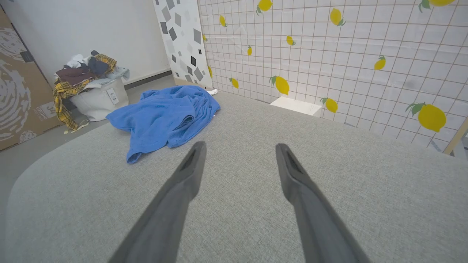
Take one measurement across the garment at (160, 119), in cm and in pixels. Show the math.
True span: about 20.0 cm
Edge pixels: (130, 134), (211, 95)
Span in pixels = sqrt((211 - 130)^2 + (134 - 95)^2) = 90 px
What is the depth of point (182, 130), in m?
0.33
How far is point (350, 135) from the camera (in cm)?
31.4
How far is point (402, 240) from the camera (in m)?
0.16
